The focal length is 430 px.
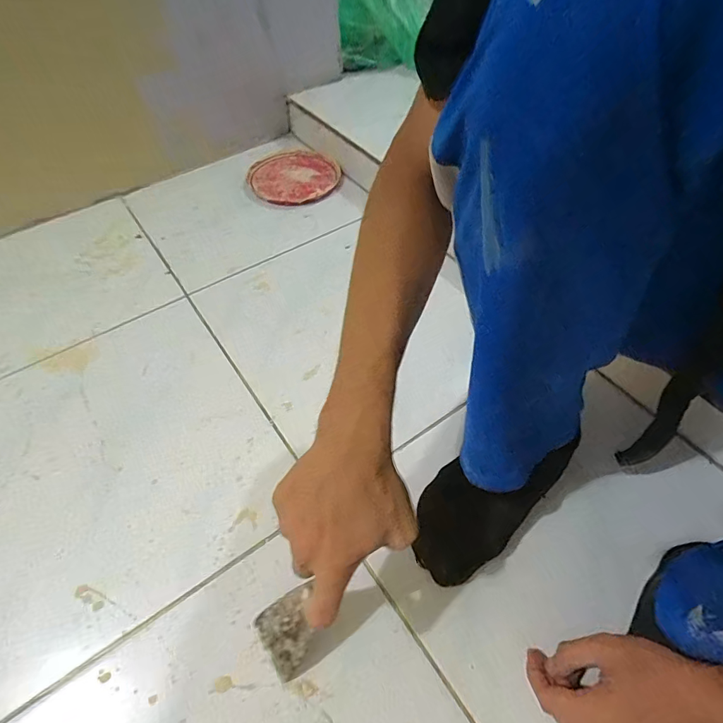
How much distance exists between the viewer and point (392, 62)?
3.398ft

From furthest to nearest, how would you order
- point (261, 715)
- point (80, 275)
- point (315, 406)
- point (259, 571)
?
point (80, 275) → point (315, 406) → point (259, 571) → point (261, 715)

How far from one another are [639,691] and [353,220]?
28.57 inches

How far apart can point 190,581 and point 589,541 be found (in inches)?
16.66

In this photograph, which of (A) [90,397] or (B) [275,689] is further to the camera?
(A) [90,397]

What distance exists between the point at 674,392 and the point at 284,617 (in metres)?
0.42

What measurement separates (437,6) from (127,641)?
0.57 m

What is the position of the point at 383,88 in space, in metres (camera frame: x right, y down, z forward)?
(0.055, -0.667, 1.056)

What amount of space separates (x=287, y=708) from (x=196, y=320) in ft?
1.65

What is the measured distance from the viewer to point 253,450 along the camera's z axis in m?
0.53

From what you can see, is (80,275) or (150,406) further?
(80,275)

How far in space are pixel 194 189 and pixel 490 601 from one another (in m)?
0.88

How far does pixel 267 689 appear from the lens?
39.0 cm

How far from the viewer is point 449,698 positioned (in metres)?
0.39

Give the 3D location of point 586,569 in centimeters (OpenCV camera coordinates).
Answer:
(23.4, 21.6, 44.9)

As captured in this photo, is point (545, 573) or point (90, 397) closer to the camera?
point (545, 573)

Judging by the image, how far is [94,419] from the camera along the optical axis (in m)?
0.56

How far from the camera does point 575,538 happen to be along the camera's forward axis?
18.43 inches

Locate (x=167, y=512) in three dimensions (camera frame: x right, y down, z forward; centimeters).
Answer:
(-21.8, 17.0, 48.6)

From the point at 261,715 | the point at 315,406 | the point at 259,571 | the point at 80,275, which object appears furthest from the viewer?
the point at 80,275

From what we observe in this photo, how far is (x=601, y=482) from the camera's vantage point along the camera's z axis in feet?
1.65

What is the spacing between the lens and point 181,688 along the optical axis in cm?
39.0

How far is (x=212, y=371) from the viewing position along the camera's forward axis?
61.6 centimetres
